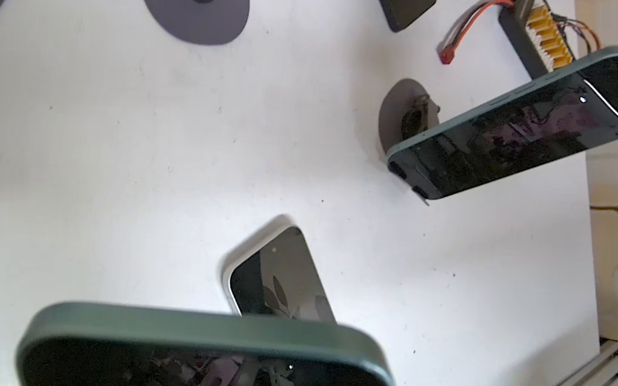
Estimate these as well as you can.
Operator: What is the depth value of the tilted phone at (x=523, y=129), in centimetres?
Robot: 32.6 centimetres.
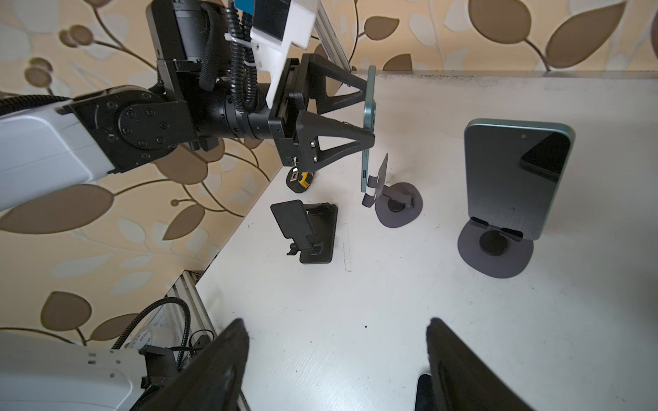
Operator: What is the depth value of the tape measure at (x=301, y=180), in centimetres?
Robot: 53.0 centimetres.
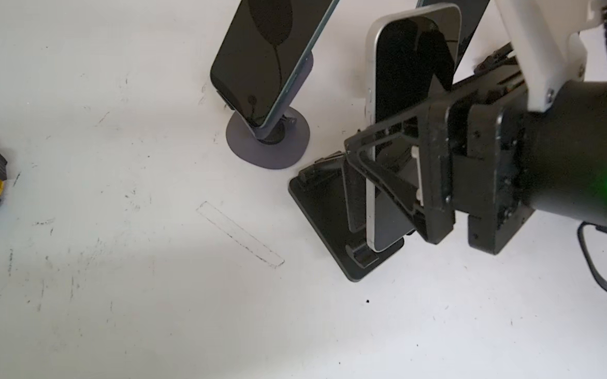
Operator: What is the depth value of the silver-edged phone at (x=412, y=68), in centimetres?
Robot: 19.3 centimetres.
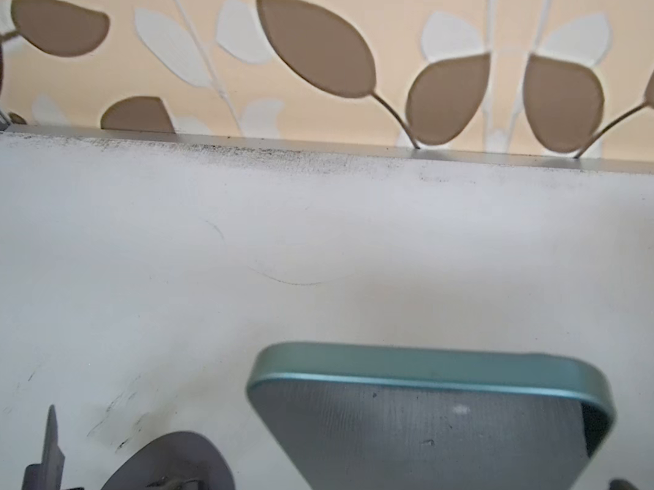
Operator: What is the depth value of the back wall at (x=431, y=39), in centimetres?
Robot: 34.5 centimetres.
